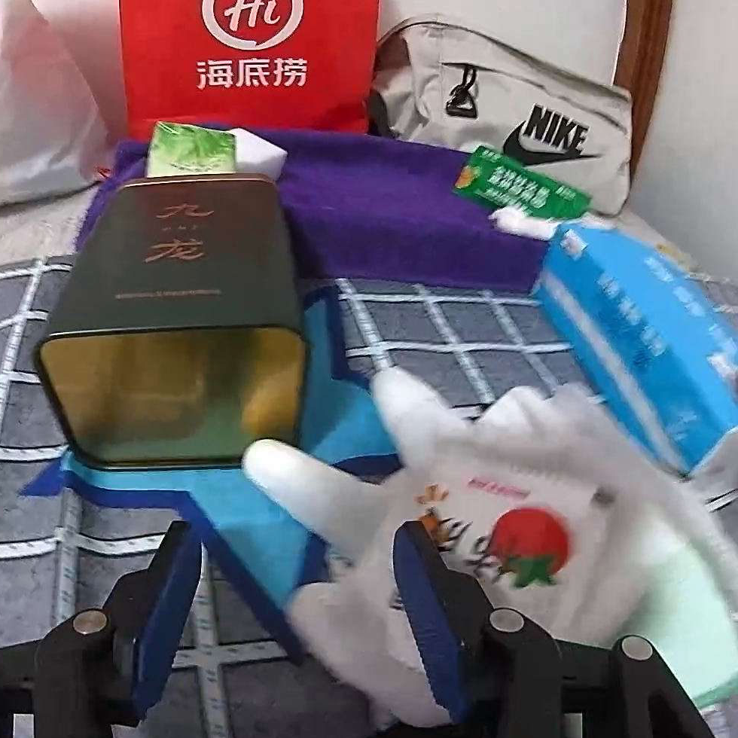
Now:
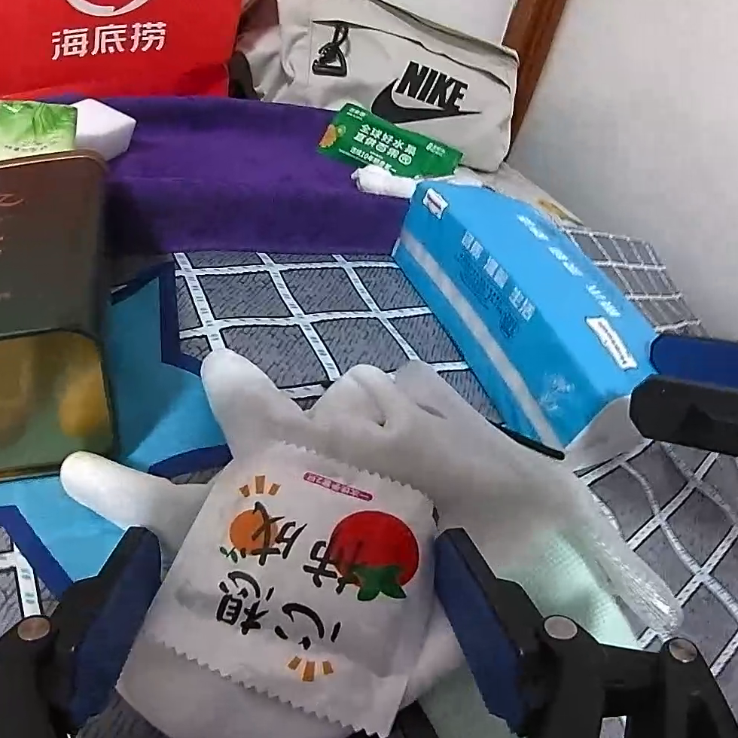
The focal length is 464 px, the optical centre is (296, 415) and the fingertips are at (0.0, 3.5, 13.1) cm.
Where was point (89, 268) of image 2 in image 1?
[291, 276]
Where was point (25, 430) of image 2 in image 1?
[203, 422]
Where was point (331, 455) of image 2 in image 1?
[494, 463]
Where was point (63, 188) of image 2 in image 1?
[250, 205]
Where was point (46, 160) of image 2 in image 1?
[225, 179]
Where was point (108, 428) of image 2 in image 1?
[291, 426]
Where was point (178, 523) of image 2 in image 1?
[355, 519]
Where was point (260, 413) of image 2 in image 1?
[431, 426]
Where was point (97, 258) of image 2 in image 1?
[293, 269]
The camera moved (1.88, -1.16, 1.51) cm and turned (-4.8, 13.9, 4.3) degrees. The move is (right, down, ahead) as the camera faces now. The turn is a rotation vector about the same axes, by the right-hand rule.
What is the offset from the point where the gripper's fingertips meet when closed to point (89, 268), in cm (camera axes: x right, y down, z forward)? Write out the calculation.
Same point in image 1: (291, 276)
Lens distortion: too large to triangulate
Depth by eye ≈ 11.4 cm
Right of the camera ≈ -5.7 cm
Down from the camera ≈ -4.1 cm
Offset = (right, down, depth) - fingertips = (-5.7, -4.1, 11.4) - (0.0, 3.5, 13.1) = (-5.7, -7.6, -1.7) cm
If I closed now, would that point be between the fingertips? no
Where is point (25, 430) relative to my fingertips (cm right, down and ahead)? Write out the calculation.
Same point in image 1: (203, 422)
Lens distortion: too large to triangulate
Depth by eye ≈ 11.8 cm
Right of the camera ≈ -7.9 cm
Down from the camera ≈ 0.4 cm
Offset = (right, down, depth) - fingertips = (-7.9, 0.4, 11.8) - (0.0, 3.5, 13.1) = (-7.9, -3.1, -1.3) cm
If I closed now, would that point be between the fingertips? no
